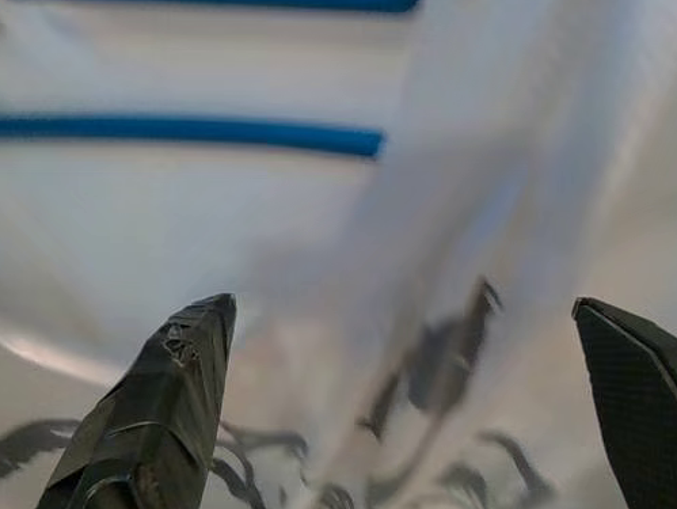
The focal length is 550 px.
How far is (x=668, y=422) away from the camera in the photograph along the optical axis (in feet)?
0.254

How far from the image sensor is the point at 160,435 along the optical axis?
7.4cm

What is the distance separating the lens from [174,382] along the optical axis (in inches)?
3.19

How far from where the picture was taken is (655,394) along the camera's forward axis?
0.081m

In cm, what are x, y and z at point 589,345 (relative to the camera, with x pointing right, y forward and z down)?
(4.9, 10.4, 1.8)

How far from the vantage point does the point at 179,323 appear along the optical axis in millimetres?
99

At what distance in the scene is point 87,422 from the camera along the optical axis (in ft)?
0.253

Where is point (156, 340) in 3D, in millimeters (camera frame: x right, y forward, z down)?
(-31, 94, 15)

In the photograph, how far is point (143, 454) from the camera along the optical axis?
0.069m

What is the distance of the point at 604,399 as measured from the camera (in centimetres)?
9.6

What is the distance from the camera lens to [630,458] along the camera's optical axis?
87 mm
